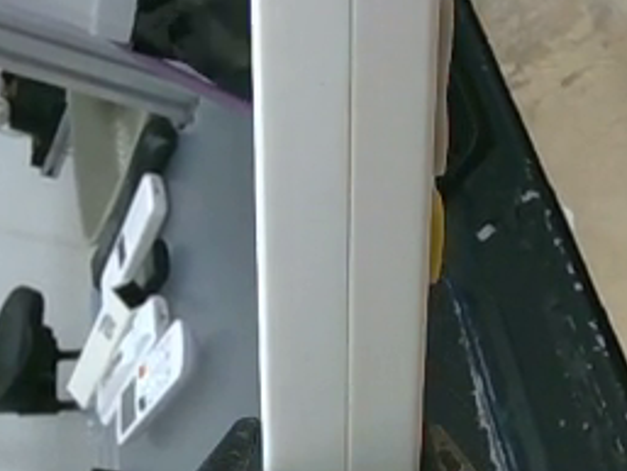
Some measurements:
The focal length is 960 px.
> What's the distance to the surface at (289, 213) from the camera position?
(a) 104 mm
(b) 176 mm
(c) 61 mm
(a) 104 mm
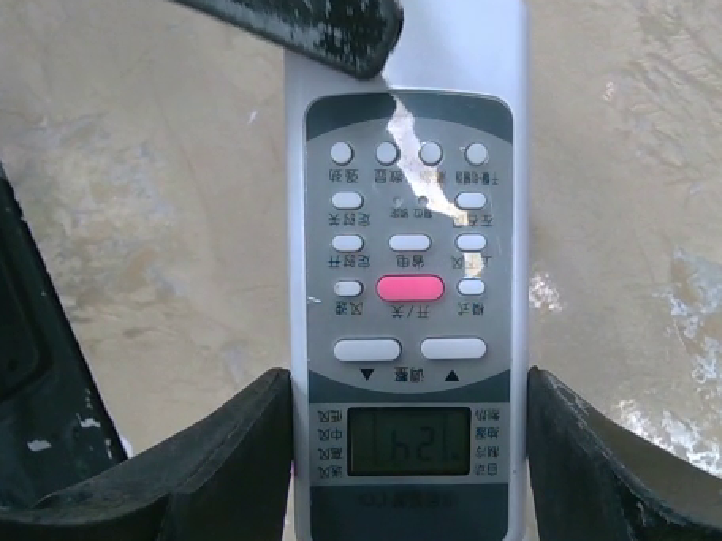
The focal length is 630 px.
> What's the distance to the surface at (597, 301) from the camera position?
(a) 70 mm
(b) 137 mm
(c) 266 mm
(c) 266 mm
